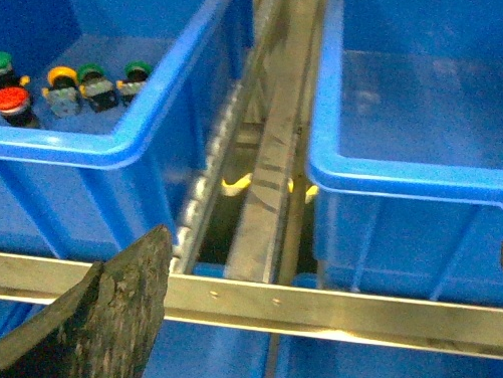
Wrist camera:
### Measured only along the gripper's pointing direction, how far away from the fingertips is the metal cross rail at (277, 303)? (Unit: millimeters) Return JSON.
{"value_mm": 159}

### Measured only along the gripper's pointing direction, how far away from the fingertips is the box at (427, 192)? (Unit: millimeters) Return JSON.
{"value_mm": 115}

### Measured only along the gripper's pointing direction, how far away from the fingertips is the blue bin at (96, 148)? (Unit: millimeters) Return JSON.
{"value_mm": 149}

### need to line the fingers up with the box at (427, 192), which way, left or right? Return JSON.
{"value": "right"}

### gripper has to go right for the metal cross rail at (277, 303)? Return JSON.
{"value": false}

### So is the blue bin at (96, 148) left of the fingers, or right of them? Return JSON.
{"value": "left"}

